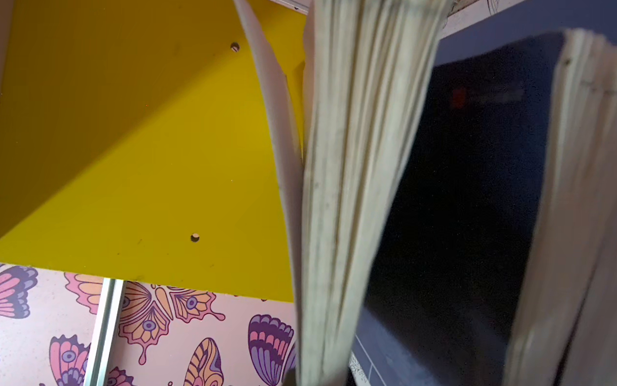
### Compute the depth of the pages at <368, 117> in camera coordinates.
about 2.7 in

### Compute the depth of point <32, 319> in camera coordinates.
about 21.2 in

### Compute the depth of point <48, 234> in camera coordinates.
about 8.5 in

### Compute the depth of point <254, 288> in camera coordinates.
about 9.9 in

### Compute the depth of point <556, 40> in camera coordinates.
about 2.8 in

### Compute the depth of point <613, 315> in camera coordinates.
about 3.3 in

